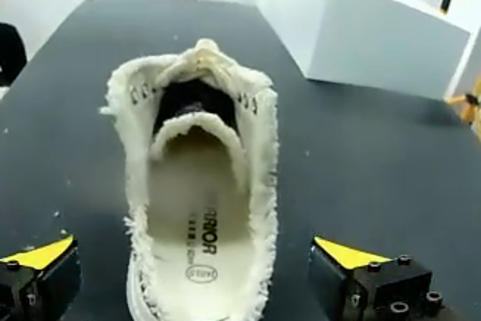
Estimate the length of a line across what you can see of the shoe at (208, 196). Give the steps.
Actual size ≈ 7.5 cm
Edge pixels: (129, 207), (276, 188)
Size in pixels = √((276 − 129)² + (207 − 188)²) = 148 px
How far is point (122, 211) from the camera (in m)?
0.211
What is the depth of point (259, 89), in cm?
16.1
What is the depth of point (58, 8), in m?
1.397
